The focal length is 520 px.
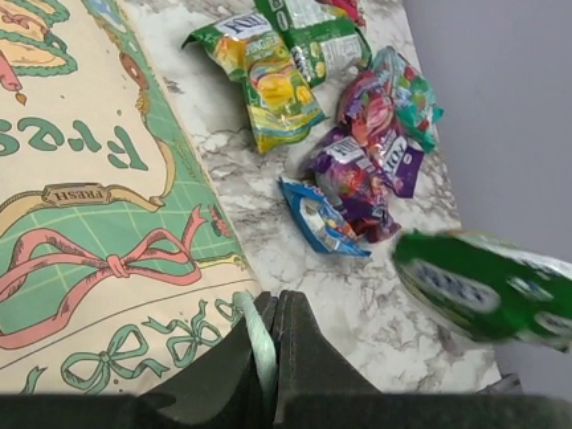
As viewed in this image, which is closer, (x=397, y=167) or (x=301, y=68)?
(x=301, y=68)

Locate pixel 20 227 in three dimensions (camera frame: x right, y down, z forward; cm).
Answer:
(-8.1, 0.4, 16.1)

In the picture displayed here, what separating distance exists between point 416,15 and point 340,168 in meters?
0.59

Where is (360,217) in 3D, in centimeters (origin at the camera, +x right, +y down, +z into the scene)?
(8.4, 0.4, 57.6)

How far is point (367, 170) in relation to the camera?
1.904 feet

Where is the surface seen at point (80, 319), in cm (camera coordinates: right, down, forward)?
(-6.2, 3.2, 15.7)

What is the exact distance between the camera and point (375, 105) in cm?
68.5

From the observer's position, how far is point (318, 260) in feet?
1.86

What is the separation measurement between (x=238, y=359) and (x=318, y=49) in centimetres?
56.3

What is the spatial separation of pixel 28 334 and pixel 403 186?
1.995 feet

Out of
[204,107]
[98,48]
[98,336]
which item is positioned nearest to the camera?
[98,336]

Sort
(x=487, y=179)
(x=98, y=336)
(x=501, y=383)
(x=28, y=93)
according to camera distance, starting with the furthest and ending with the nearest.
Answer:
(x=487, y=179)
(x=501, y=383)
(x=28, y=93)
(x=98, y=336)

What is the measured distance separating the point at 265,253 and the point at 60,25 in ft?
1.05

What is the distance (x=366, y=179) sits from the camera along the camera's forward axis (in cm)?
56.6

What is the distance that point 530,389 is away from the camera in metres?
0.83

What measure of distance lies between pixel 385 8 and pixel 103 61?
2.541 feet

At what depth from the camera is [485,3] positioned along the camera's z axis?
2.985 feet

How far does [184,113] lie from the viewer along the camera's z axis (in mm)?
488

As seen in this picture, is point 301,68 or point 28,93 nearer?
point 28,93

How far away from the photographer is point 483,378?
2.521 ft

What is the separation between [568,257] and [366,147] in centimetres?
39.1

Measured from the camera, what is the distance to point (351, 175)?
0.56 meters

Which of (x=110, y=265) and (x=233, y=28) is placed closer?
(x=110, y=265)
